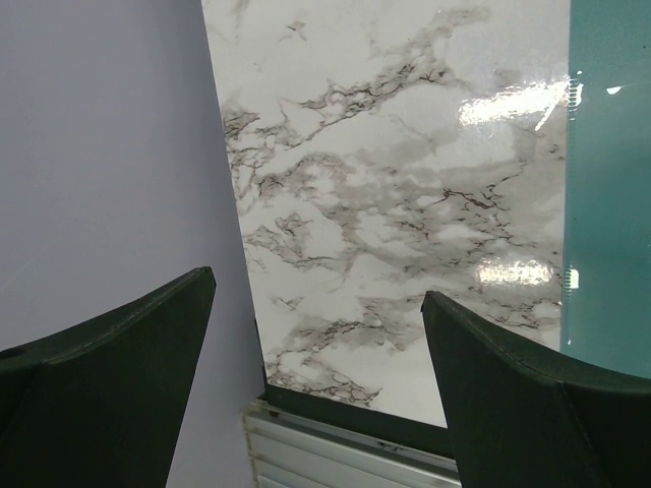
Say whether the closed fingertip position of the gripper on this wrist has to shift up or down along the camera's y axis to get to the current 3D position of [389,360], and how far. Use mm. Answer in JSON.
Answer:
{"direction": "down", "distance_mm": 60}

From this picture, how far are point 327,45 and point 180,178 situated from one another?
0.160 meters

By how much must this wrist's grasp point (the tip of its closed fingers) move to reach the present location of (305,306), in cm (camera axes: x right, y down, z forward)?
(-1.1, 2.7, 16.6)

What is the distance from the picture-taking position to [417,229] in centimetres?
24.8

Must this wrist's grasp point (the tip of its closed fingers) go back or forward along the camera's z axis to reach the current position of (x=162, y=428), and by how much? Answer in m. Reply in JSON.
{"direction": "back", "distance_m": 0.038}

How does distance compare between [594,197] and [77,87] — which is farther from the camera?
[77,87]

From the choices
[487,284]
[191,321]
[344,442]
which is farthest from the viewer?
[344,442]

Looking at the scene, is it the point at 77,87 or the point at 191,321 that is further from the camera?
the point at 77,87

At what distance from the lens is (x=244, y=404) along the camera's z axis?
1.293ft

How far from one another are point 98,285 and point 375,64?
0.238m

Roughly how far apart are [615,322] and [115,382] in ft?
0.731

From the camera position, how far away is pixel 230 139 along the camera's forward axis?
0.320 metres

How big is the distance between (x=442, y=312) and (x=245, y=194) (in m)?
0.235

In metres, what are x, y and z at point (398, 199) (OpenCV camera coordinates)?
(0.044, -0.031, 0.250)

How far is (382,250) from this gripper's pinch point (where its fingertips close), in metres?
0.125

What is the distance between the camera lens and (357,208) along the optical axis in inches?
10.59

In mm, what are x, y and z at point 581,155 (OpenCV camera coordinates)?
(123, -46, 191)

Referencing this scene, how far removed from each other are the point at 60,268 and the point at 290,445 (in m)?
0.246

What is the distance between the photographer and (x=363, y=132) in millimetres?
253

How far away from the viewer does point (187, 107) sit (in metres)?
0.331

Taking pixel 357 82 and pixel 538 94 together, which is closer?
pixel 538 94

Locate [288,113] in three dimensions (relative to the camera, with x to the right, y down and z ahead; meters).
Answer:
(-0.028, -0.096, 0.283)

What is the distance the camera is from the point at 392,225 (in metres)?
0.257

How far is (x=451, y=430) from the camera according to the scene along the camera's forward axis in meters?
0.117

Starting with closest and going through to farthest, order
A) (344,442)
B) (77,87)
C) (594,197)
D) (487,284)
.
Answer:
(594,197) < (487,284) < (77,87) < (344,442)

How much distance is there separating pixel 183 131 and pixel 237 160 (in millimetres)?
55

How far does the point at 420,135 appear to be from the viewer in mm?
233
